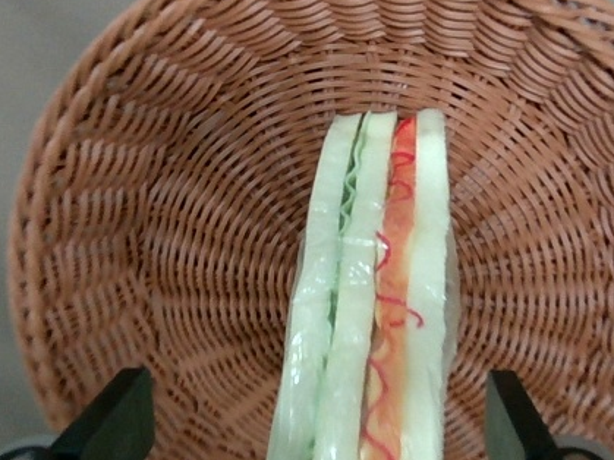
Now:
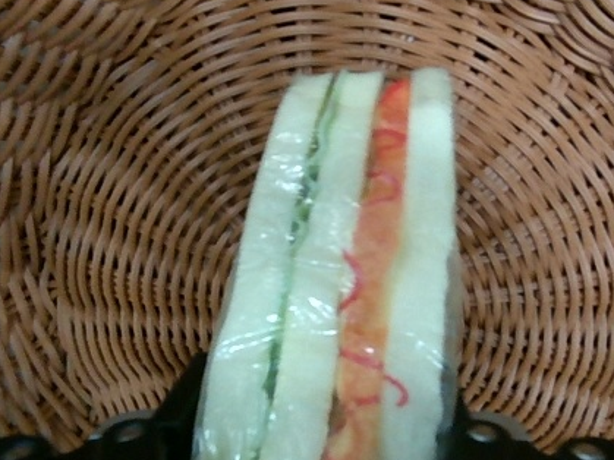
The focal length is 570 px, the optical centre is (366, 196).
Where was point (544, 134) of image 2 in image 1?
[506, 149]
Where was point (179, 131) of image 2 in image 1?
[241, 161]
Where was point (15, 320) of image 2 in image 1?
[123, 307]
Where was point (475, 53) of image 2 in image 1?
[452, 94]
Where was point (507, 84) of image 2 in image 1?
[477, 114]
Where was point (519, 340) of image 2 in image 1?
[498, 303]
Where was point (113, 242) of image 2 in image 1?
[194, 245]
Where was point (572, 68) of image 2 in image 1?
[523, 100]
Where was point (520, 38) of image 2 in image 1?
[485, 81]
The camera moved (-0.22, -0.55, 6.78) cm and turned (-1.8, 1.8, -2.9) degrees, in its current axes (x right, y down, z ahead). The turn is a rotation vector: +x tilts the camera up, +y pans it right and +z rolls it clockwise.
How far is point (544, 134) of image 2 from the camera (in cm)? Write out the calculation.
Same point in image 1: (506, 149)
Lens distortion: small
Without the rotation = (506, 149) rotated by (1.8, -1.8, 2.9) degrees = (490, 138)
Shift in x = 490 - 544 = -54 px
Pixels from centre = 490 - 366 = 124 px
Depth = (focal length · move right - pixels from centre · move ahead) / shift = (570 · (-0.22) - 124 · 6.78) / (-54) = (-125.4 - 840.72) / (-54) = -966.12 / (-54) = 17.9 cm
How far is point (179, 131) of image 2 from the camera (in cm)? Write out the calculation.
Same point in image 1: (241, 161)
Lens distortion: small
Without the rotation = (241, 161) rotated by (1.8, -1.8, 2.9) degrees = (224, 136)
Shift in x = 224 - 179 = 45 px
Pixels from centre = 224 - 366 = -142 px
Depth = (focal length · move right - pixels from centre · move ahead) / shift = (570 · (-0.22) - (-142) · 6.78) / 45 = (-125.4 - (-962.76)) / 45 = 837.36 / 45 = 18.6 cm
